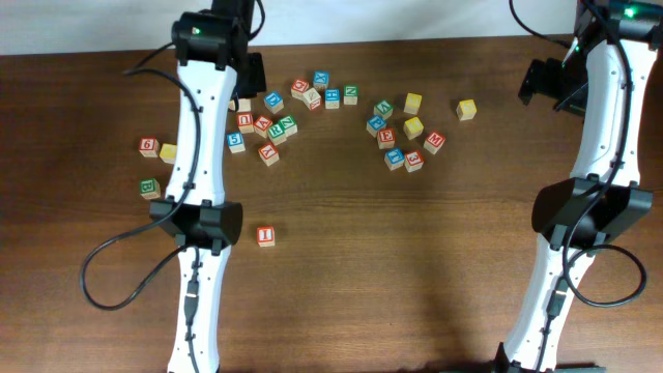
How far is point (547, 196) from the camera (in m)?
0.628
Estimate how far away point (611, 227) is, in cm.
58.5
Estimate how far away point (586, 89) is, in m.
0.715
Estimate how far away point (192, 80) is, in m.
0.584
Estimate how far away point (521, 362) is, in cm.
67.2
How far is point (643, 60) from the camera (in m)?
0.571
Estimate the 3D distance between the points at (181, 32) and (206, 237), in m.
0.272
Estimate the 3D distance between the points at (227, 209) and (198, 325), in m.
0.183
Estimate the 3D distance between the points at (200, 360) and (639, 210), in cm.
59.9
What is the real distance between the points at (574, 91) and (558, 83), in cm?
2.8
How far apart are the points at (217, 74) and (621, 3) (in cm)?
50.8
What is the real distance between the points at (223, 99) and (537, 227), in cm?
45.1
